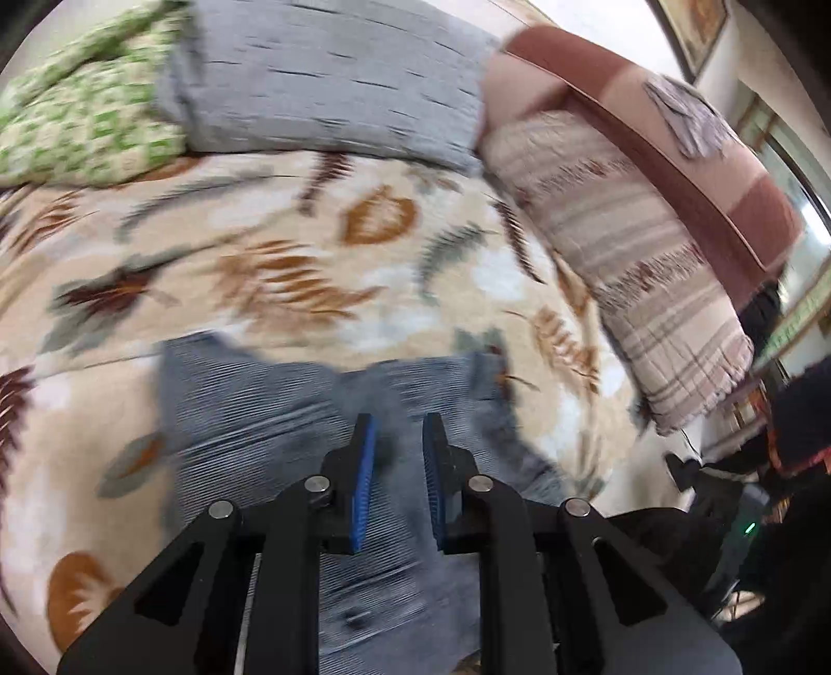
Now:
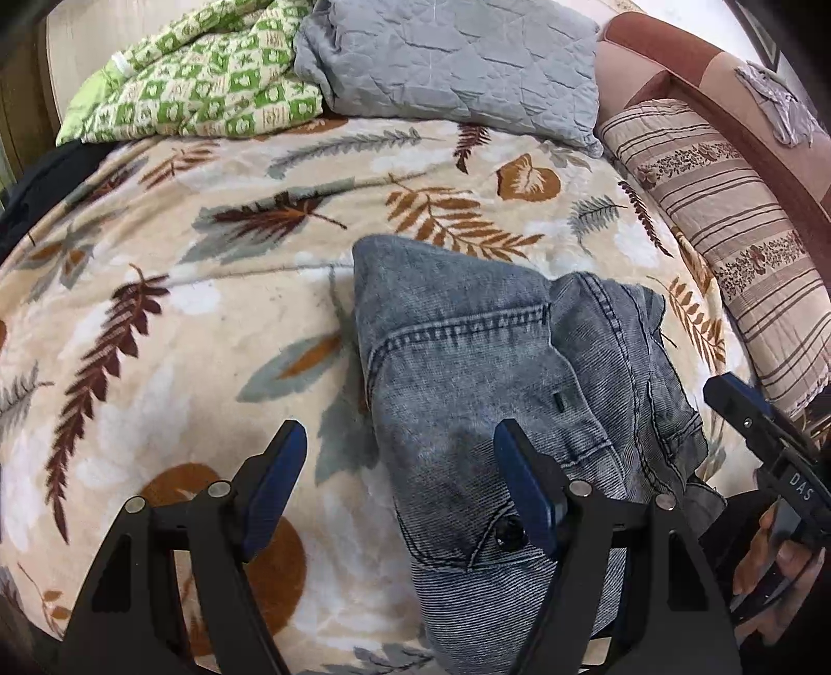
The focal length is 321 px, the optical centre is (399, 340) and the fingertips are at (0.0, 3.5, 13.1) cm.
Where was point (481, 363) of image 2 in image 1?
[260, 472]
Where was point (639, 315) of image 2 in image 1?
[455, 392]
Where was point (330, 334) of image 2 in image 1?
[158, 431]
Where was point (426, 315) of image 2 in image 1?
[207, 432]
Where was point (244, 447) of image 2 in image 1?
[113, 538]
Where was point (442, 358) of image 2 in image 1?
[224, 471]
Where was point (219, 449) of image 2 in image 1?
[94, 540]
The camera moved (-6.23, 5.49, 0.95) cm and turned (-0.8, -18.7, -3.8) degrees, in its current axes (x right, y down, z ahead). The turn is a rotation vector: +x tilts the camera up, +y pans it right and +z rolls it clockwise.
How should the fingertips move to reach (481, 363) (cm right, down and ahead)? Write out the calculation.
Match in image 1: (260, 472)
Lens distortion: too large to triangulate
Depth by eye ~ 14.3 cm
Right of the camera = (x - centre x) * depth / focal length = (481 - 399) * 14.3 / 321 = 3.7 cm
Down from the camera = (y - centre y) * depth / focal length = (363 - 340) * 14.3 / 321 = 1.0 cm
From the fingertips = (right, down, depth) - fingertips = (3.7, 1.0, 14.3) - (0.0, 3.5, 13.1) = (3.7, -2.5, 1.2) cm
Between the fingers? no
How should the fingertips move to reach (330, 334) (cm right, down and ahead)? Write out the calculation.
Match in image 1: (158, 431)
Lens distortion: too large to triangulate
Depth by eye ~ 20.4 cm
Right of the camera = (x - centre x) * depth / focal length = (330 - 399) * 20.4 / 321 = -4.4 cm
Down from the camera = (y - centre y) * depth / focal length = (334 - 340) * 20.4 / 321 = -0.4 cm
From the fingertips = (right, down, depth) - fingertips = (-4.4, -0.4, 20.4) - (0.0, 3.5, 13.1) = (-4.4, -3.9, 7.3) cm
Between the fingers? no
